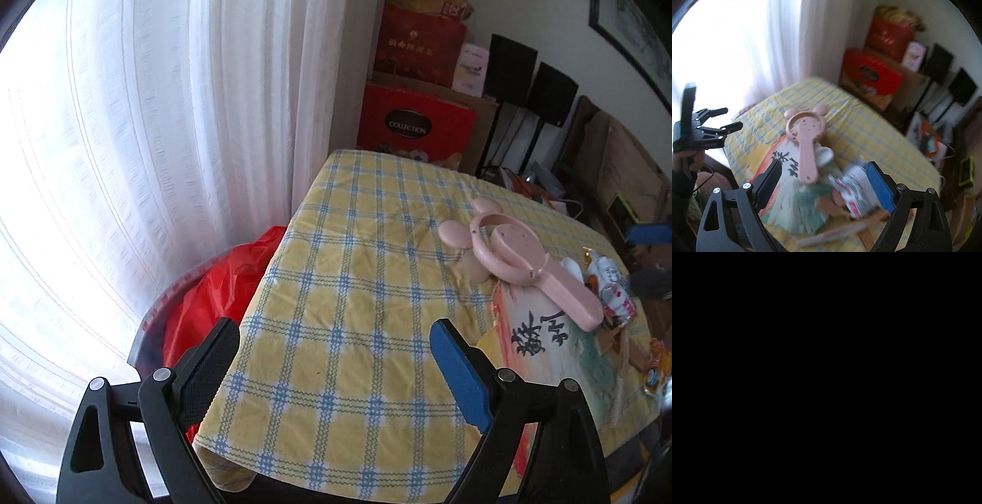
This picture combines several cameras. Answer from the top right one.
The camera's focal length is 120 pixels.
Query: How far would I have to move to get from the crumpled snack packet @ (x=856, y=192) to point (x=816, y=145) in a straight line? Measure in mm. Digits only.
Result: 103
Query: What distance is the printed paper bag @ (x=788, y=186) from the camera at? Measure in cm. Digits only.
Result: 18.2
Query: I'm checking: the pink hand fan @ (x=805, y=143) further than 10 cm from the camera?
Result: yes
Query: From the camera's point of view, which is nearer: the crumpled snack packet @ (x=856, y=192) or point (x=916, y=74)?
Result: crumpled snack packet @ (x=856, y=192)
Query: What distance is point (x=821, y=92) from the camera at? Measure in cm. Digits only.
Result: 36.3
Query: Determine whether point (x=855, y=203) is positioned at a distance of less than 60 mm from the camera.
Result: no
